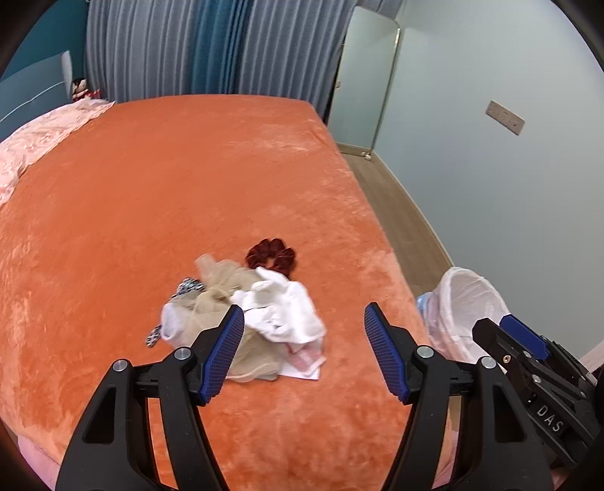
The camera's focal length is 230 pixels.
depth separation the spot at pixel 215,189 to the spot at pixel 401,245 ... 0.8 m
depth separation the spot at pixel 320,166 to the spot at pixel 285,68 ... 0.8 m
depth separation the spot at pixel 416,277 to the spot at pixel 386,172 ... 0.7 m
the spot at pixel 179,91 z distance from camera ... 1.4 m
the spot at pixel 179,91 / the spot at pixel 285,68 distance ... 0.9 m
the spot at pixel 416,277 ↔ the spot at pixel 401,245 distance ... 0.2 m
